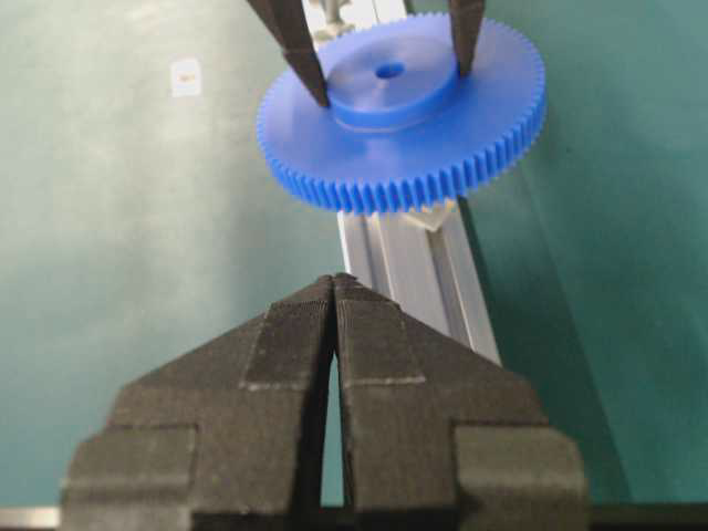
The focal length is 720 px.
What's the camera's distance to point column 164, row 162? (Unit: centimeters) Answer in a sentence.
The depth of point column 164, row 162 is 42.0 centimeters.

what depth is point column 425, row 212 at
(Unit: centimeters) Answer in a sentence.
The range from the camera to point column 425, row 212 is 34.8 centimeters.

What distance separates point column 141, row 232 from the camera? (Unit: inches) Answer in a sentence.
From the lens, point column 141, row 232 is about 15.5 inches away.

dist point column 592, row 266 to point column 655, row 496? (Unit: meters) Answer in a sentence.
In the real scene, point column 592, row 266 and point column 655, row 496 are separated by 0.113 meters, point to point.

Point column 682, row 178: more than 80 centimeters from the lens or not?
no

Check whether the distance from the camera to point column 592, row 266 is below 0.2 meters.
no

